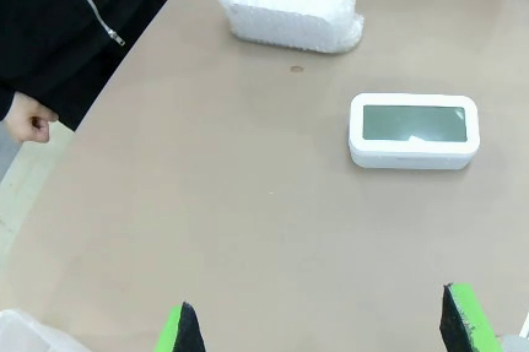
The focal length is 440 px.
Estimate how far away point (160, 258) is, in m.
0.481
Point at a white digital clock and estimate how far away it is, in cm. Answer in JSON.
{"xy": [424, 131], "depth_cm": 44.2}
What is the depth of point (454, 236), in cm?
44.9
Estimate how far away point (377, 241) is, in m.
0.458
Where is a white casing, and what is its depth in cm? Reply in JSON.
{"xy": [415, 155], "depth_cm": 44.0}
